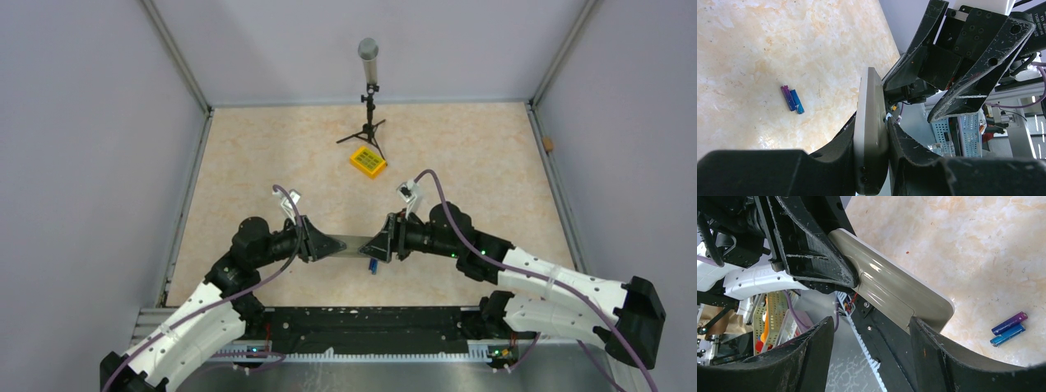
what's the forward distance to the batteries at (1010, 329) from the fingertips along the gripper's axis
4.5 centimeters
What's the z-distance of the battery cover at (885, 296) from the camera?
16.5 centimeters
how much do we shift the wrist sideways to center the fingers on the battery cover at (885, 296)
right 1.0 centimeters
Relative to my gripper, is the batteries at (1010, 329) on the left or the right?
right
